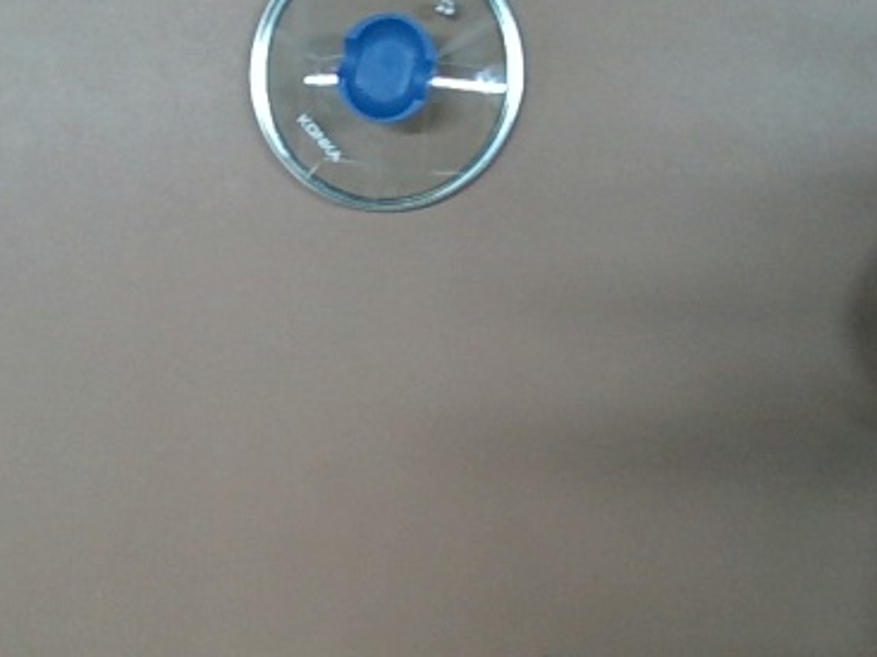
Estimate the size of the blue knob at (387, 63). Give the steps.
Real size ≈ 6.1 cm
Edges: (374, 121), (400, 14)
Apparent size = √((400 - 374)² + (121 - 14)²) = 110 px
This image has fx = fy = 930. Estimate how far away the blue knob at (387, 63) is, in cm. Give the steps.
Distance = focal length × real size / apparent size = 930 × 6.1 / 110 = 51.6 cm
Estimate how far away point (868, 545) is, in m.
0.636
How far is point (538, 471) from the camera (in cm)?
63.8
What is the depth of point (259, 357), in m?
0.632
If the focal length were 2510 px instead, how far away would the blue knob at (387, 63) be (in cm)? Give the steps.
Distance = focal length × real size / apparent size = 2510 × 6.1 / 110 = 139.2 cm
